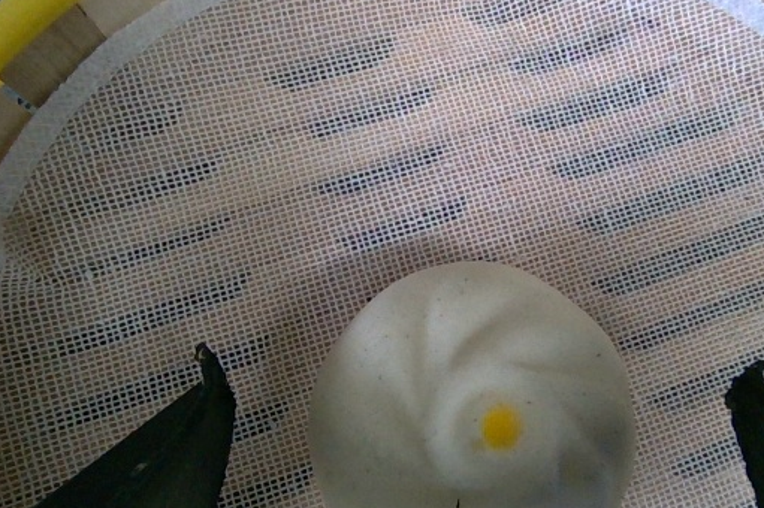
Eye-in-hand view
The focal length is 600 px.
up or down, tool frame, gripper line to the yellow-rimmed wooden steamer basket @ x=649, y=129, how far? up by 3.0 cm
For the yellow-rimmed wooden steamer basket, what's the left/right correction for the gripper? right by 4.2 cm
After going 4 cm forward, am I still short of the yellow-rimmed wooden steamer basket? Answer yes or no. yes
